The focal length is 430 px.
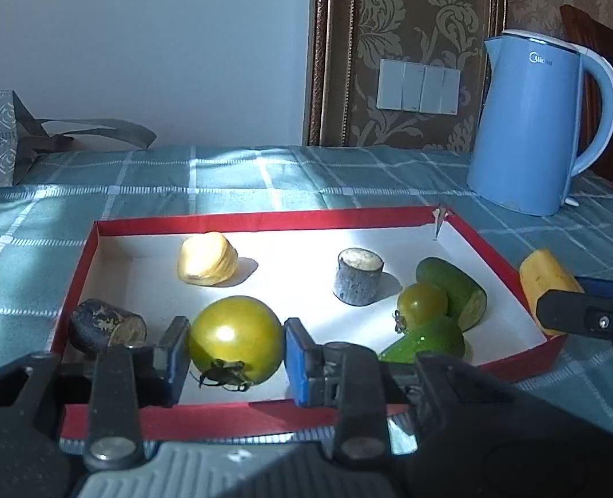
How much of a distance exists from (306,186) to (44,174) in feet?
1.088

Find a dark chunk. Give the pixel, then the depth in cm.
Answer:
(106, 327), 20.7 cm

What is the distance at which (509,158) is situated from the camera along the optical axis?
1.659 ft

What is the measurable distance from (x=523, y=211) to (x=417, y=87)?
33.0cm

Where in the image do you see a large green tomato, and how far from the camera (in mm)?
(236, 338), 129 mm

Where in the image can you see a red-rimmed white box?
[366,218]

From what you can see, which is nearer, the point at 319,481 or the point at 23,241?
the point at 319,481

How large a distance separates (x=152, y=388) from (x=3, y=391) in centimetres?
3.8

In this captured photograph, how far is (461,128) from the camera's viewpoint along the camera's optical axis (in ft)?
2.603

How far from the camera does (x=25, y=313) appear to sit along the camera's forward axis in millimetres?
253

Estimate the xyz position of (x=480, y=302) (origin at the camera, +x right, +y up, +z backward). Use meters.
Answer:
(0.125, -0.039, -0.286)

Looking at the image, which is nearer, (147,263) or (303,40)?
(147,263)

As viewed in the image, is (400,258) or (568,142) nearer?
(400,258)

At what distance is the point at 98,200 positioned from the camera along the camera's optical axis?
1.362ft

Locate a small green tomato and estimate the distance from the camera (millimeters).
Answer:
(421, 303), 273 millimeters

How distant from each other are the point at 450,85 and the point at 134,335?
0.729 m

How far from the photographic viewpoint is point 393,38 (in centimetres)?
67.1

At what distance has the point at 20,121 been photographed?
40.8cm

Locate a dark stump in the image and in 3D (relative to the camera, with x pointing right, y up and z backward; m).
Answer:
[358, 275], at (0.036, -0.018, -0.293)

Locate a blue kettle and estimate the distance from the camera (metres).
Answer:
(532, 127), 0.479 metres

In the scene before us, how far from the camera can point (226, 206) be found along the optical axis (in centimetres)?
43.6

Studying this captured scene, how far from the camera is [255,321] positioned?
0.133 meters

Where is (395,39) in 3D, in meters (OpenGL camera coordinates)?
(0.169, 0.362, -0.674)
